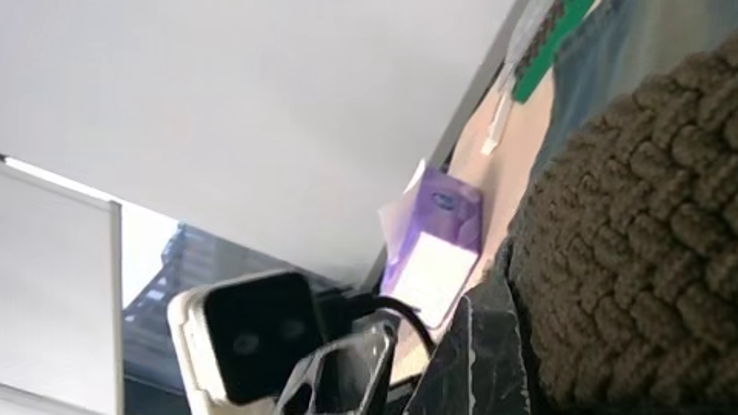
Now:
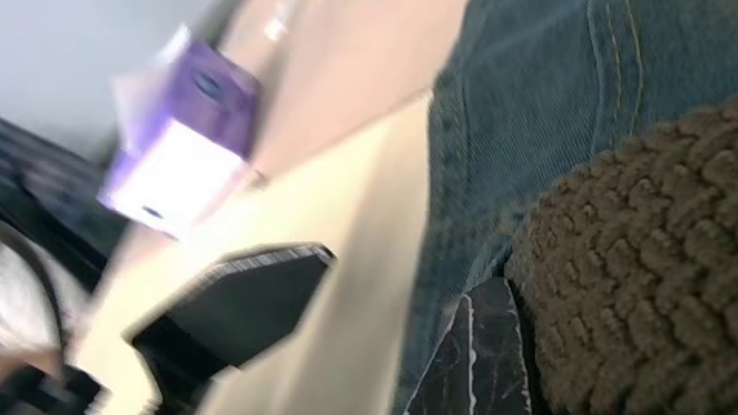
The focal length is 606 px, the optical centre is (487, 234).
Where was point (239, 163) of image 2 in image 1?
[474, 259]
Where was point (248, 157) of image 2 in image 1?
[480, 253]
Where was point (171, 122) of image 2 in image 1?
[420, 234]
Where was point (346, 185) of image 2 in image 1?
hidden
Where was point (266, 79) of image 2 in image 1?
[487, 187]
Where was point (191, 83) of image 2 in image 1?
[431, 202]
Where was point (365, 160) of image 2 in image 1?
hidden
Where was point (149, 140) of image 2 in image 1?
[407, 251]
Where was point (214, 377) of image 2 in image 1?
hidden
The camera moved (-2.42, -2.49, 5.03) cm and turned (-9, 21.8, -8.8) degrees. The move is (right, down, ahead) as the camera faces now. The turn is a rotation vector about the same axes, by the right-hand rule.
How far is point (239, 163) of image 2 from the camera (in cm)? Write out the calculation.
Same point in image 1: (474, 259)
Lens distortion: small
Corrected for the turn = (474, 259) rotated by (9, -21.8, 8.8) degrees = (233, 139)
Parallax in y = 139 - 163 = -24 px
Pixels from centre = 139 - 234 = -95 px
Depth = (focal length · move down - pixels from centre · move ahead) / parallax = (606 · (-2.49) - (-95) · 5.03) / (-24) = (-1508.94 - (-477.85)) / (-24) = -1031.09 / (-24) = 43.0 cm
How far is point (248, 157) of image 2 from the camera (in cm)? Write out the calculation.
Same point in image 1: (480, 253)
Lens distortion: small
Corrected for the turn = (480, 253) rotated by (9, -21.8, 8.8) degrees = (240, 134)
Parallax in y = 134 - 157 = -23 px
Pixels from centre = 134 - 234 = -100 px
Depth = (focal length · move down - pixels from centre · move ahead) / parallax = (606 · (-2.49) - (-100) · 5.03) / (-23) = (-1508.94 - (-503)) / (-23) = -1005.94 / (-23) = 43.7 cm
